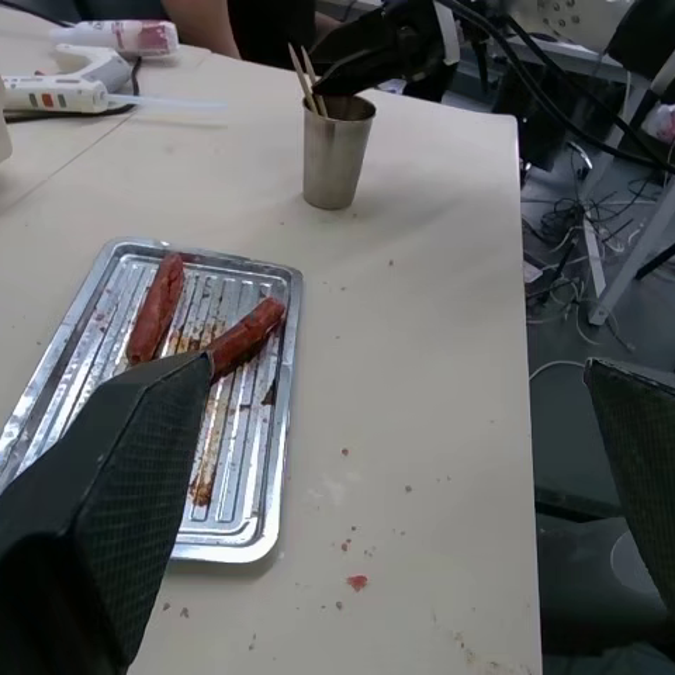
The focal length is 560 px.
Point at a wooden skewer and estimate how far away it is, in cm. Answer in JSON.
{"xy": [311, 71], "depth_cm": 44.1}
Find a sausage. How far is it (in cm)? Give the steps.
Position in the image: (242, 341)
Edges: (235, 324), (257, 352)
Size in pixels = √((257 - 235)² + (352 - 324)²) = 36 px
Actual size ≈ 2.2 cm
Distance = focal length × actual size / size in pixels = 560 × 2.2 / 36 = 34.2 cm
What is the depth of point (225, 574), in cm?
25.4
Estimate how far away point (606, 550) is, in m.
0.422
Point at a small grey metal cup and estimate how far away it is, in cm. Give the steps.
Position in the image: (336, 139)
Edges: (339, 97), (339, 208)
Size in pixels = 208 - 97 = 111 px
Actual size ≈ 9.2 cm
Distance = focal length × actual size / size in pixels = 560 × 9.2 / 111 = 46.4 cm
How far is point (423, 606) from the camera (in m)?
0.260
